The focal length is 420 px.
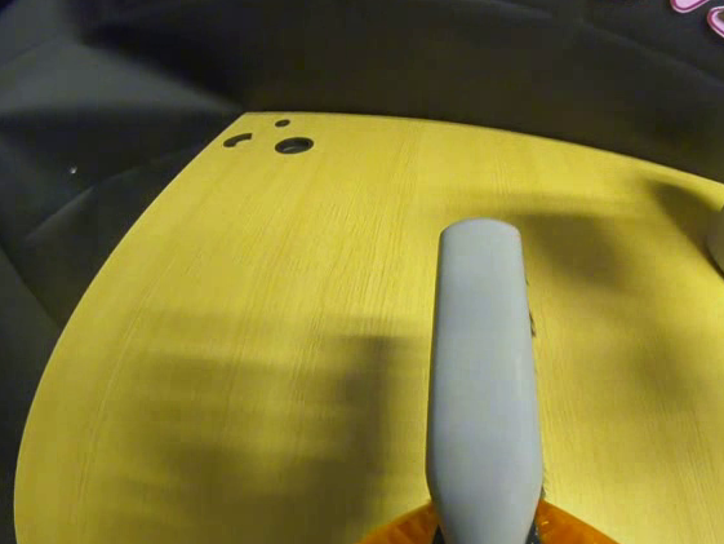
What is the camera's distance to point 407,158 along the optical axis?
539 mm

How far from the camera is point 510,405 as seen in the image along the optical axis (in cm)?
10.8

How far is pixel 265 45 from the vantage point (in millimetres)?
556

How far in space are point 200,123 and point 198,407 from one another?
58.6 cm

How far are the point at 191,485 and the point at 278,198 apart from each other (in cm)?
35.1

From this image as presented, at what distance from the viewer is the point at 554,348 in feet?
0.986

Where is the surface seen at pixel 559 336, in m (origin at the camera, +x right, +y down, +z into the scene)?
(0.162, 0.060, 0.309)

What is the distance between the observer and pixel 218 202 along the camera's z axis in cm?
48.1

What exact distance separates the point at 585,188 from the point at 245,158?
477 mm

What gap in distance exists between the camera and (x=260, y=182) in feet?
1.660

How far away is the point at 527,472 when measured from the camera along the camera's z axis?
3.75 inches

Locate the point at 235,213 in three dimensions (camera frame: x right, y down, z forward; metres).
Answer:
(-0.148, -0.076, 0.458)

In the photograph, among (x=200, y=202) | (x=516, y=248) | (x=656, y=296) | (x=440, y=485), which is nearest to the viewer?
(x=440, y=485)

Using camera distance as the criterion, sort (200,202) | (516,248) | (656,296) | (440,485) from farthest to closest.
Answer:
1. (200,202)
2. (656,296)
3. (516,248)
4. (440,485)

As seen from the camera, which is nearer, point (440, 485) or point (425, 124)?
point (440, 485)

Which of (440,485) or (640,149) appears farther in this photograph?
(640,149)

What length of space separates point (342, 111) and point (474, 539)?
0.692 m

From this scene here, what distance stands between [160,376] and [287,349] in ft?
0.373

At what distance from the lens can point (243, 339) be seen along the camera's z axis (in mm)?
324

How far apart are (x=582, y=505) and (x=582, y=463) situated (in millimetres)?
36

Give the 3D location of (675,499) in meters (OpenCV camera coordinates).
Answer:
(0.207, 0.182, 0.183)

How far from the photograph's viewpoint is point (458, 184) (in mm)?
489

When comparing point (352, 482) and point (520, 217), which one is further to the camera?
point (520, 217)
